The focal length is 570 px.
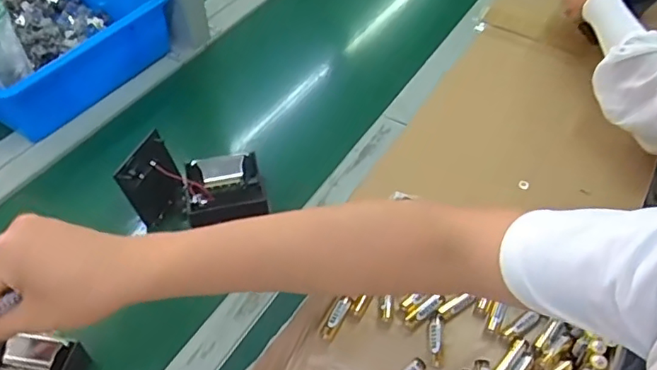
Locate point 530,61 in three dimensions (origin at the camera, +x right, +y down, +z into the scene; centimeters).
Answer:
(31.0, -19.0, 86.3)

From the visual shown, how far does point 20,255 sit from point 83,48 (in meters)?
0.406

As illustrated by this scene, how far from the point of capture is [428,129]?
816mm

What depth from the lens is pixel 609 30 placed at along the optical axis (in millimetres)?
803

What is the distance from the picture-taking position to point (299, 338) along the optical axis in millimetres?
542

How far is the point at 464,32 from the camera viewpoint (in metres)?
0.944

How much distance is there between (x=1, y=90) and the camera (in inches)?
27.39

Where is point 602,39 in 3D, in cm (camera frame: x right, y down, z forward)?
(39.9, -21.3, 81.7)

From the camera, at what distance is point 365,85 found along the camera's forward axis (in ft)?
4.748

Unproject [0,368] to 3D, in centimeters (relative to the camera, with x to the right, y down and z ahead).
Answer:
(-29.5, 16.6, 52.0)

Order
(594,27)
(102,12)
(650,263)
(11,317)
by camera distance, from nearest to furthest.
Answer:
1. (650,263)
2. (11,317)
3. (594,27)
4. (102,12)

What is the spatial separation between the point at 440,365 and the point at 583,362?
132 mm

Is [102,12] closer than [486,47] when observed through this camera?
No

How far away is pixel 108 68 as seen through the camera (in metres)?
0.782

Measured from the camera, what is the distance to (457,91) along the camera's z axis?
828 millimetres

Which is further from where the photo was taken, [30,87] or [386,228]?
[30,87]

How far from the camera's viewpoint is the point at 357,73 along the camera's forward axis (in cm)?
141.2

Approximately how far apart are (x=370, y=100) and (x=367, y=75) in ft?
0.317

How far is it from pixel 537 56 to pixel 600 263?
23.52 inches

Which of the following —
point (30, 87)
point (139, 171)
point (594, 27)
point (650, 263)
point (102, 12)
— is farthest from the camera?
point (102, 12)

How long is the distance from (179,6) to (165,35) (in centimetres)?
4.7

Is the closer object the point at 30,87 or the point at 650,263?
the point at 650,263

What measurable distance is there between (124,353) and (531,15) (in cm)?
75.6
